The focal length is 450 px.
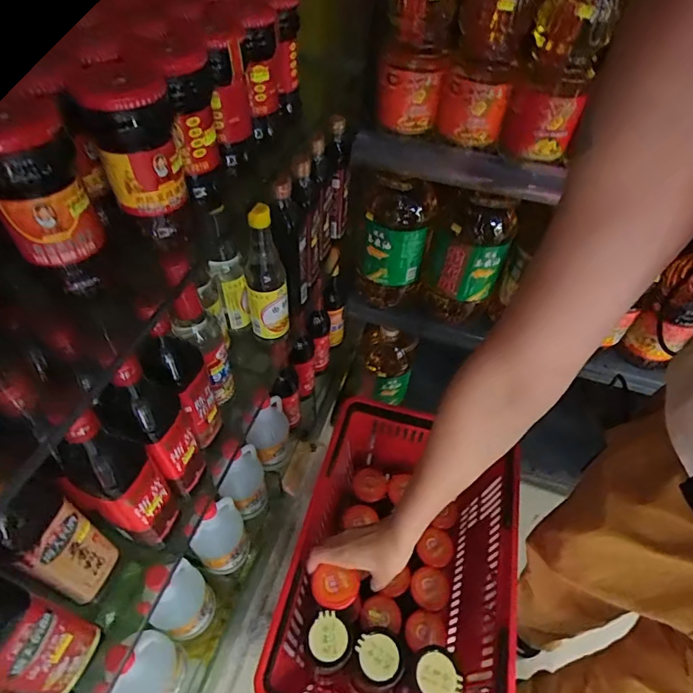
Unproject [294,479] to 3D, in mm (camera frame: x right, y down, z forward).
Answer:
(-119, 306, 1047)

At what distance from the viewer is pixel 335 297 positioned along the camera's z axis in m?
1.055

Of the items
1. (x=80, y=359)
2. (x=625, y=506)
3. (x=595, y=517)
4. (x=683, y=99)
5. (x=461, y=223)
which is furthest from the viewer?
(x=461, y=223)

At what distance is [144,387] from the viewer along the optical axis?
443mm

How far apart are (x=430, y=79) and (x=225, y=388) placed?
1.836 ft

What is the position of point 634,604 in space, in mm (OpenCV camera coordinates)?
(353, 316, 555)

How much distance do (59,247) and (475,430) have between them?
14.69 inches

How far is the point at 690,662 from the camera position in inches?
20.63

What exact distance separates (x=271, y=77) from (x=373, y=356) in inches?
33.59

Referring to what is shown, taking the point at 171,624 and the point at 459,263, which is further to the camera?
the point at 459,263

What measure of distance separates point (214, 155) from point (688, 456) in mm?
536

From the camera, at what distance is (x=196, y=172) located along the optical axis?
0.413 metres

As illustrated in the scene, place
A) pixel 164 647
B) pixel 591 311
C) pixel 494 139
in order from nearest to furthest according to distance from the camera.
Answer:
pixel 591 311, pixel 164 647, pixel 494 139

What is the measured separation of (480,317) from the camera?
102.9cm

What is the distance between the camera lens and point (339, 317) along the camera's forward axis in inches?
42.42

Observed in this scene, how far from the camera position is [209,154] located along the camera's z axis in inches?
16.01

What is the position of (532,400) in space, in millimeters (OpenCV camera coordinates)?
(166, 48, 404)

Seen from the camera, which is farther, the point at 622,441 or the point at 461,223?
the point at 461,223

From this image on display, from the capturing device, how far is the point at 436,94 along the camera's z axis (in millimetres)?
710

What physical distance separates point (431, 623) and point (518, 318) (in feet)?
1.914

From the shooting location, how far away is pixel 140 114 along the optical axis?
0.313 m

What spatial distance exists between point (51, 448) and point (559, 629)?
0.989m
